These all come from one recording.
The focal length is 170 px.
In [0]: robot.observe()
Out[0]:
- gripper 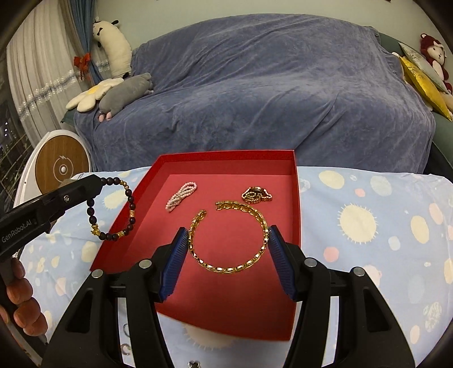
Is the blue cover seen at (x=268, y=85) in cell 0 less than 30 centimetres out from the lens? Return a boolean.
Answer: false
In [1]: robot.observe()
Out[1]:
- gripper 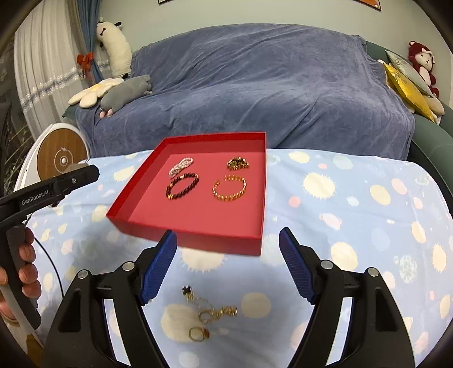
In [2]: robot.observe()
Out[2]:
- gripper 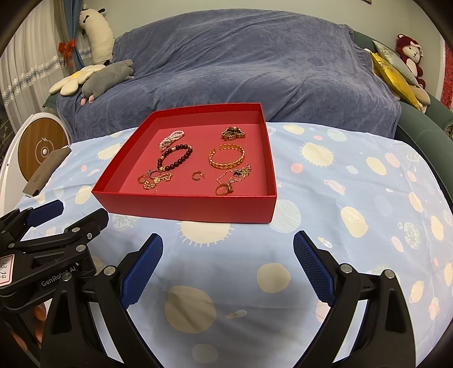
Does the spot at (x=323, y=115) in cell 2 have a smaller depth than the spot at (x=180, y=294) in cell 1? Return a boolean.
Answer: false
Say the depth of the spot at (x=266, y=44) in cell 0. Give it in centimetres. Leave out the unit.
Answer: 76.3
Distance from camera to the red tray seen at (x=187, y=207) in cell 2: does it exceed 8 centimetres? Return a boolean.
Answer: true
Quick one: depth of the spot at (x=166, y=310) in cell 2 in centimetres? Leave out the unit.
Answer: 13.3
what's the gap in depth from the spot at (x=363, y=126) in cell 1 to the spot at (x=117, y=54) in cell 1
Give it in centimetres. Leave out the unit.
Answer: 52.4
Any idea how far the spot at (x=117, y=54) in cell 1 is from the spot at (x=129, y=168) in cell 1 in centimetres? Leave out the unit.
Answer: 170.7
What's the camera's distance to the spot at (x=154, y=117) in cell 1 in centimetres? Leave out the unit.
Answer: 83.0
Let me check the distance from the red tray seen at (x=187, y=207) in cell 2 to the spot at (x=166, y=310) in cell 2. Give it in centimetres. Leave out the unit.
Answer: 11.5
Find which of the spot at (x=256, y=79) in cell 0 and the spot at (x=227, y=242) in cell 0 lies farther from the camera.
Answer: spot at (x=256, y=79) in cell 0
